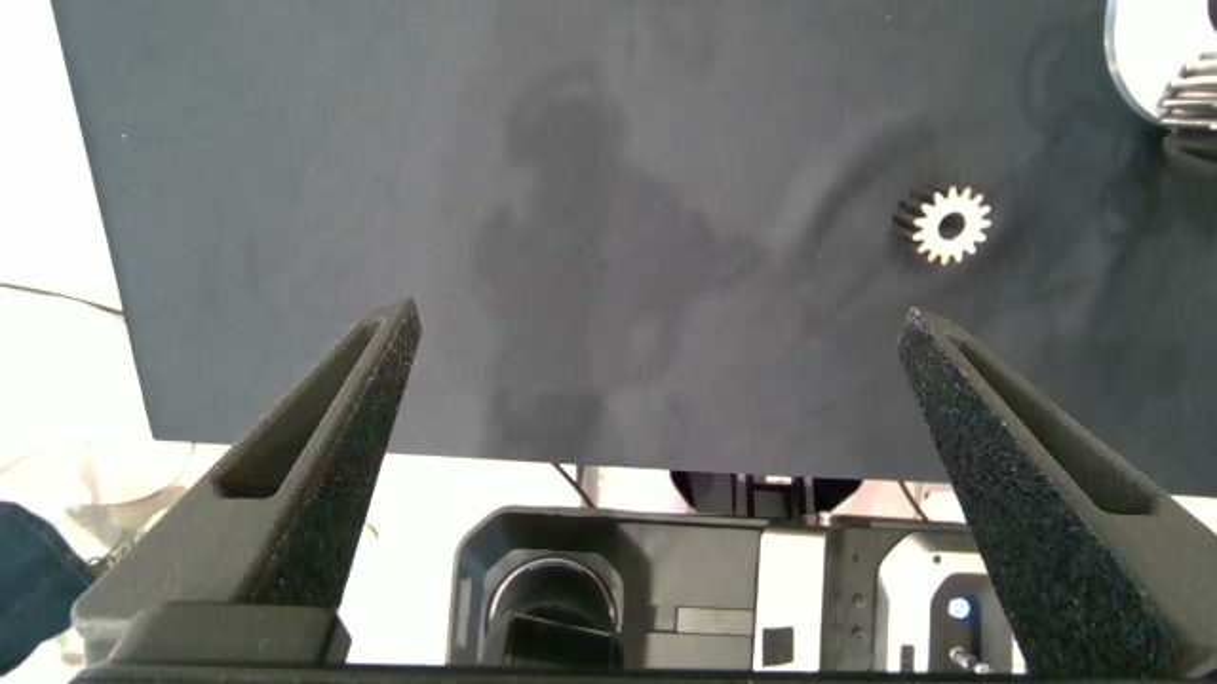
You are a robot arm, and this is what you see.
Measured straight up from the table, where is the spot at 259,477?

27.7 centimeters

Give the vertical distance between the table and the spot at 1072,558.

28.9 centimeters

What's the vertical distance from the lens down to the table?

34.9 centimeters

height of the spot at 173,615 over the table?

30.0 centimeters

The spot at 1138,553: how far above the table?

29.4 centimeters

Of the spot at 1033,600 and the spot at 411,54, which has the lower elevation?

the spot at 411,54

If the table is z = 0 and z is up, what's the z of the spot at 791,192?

0.0 centimeters

